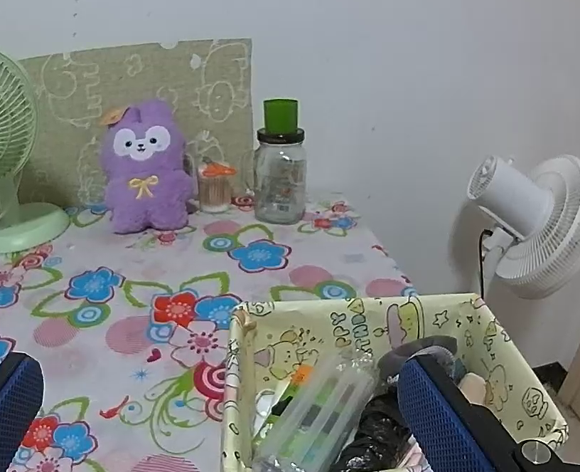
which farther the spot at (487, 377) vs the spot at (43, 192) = spot at (43, 192)
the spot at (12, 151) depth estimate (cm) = 50.6
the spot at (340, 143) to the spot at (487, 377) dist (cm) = 58.4
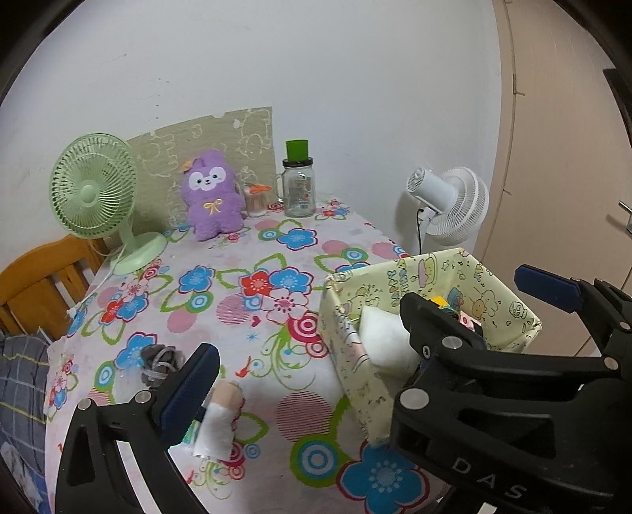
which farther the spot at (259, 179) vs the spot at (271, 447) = spot at (259, 179)
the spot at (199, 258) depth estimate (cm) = 46.2
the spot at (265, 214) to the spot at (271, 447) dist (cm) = 54.0
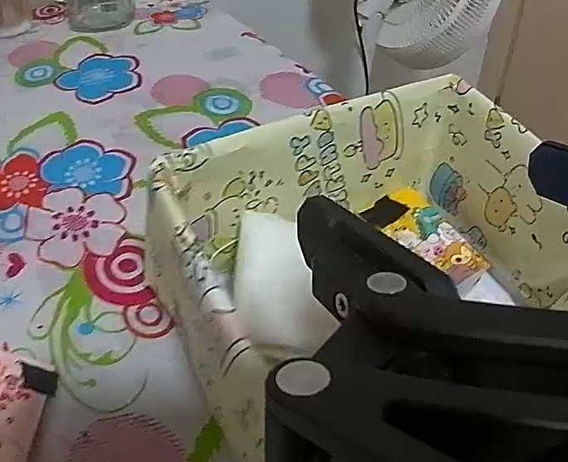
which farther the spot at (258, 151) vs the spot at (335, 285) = spot at (258, 151)
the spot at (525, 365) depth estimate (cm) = 7.4
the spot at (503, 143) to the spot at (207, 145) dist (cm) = 16.6
